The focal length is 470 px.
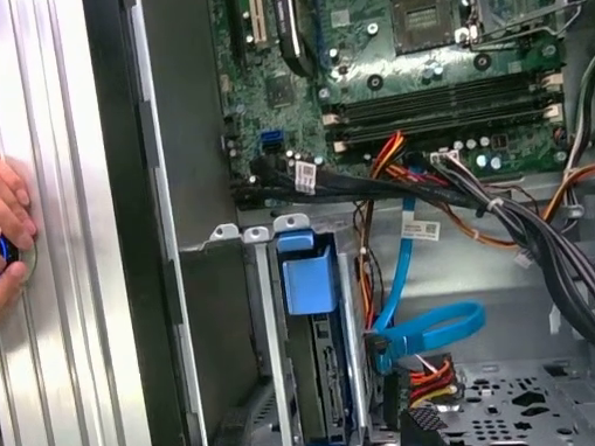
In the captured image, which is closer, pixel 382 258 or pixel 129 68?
pixel 129 68

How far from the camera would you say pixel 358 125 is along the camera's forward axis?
1.132ft

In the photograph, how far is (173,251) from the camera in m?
0.22

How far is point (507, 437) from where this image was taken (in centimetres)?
25.6

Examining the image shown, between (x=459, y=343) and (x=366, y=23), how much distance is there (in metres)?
0.25

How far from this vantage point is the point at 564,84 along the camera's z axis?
313 millimetres

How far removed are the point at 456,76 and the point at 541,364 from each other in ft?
0.73

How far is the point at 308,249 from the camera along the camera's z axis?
21.5 centimetres

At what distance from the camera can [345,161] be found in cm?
35.2

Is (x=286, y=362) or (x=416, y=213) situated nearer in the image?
(x=286, y=362)

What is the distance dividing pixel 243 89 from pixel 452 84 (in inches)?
6.13

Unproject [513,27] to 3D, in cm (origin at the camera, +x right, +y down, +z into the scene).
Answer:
(14.7, -13.3, 32.0)

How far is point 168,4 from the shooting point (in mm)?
277

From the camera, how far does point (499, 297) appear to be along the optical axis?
0.35 m

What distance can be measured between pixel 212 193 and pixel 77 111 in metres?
0.20

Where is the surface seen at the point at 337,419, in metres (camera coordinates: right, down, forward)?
(0.020, 0.097, 0.224)

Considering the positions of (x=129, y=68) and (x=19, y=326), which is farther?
(x=19, y=326)
